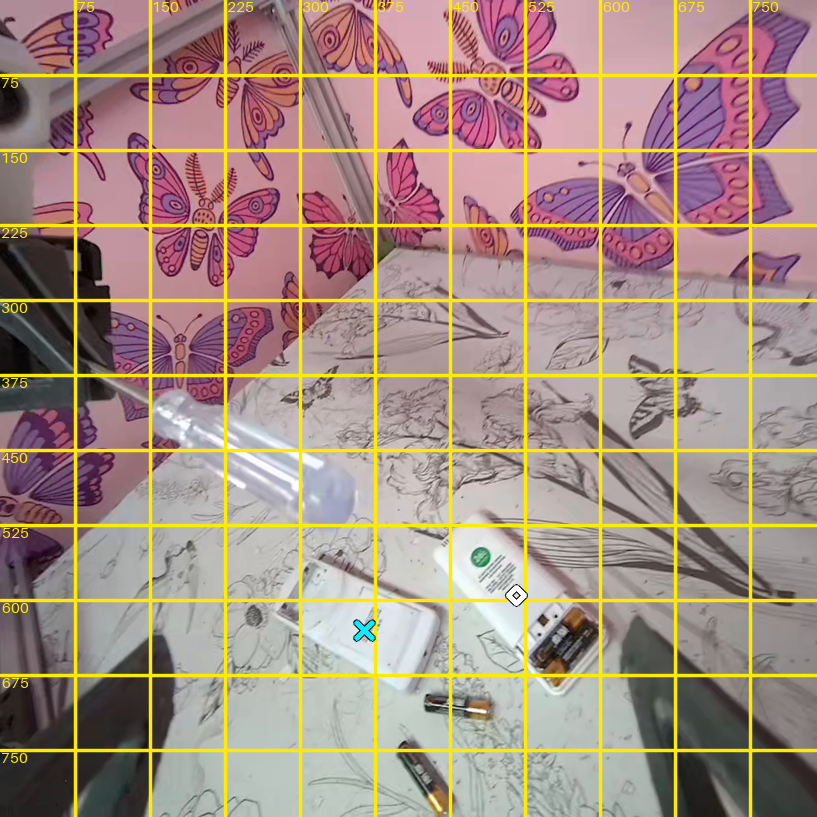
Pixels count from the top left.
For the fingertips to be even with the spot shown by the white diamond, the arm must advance 16.8 cm.
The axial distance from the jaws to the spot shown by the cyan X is 17.7 cm.
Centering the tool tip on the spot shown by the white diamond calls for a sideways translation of 8.6 cm right.
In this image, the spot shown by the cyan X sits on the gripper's left.
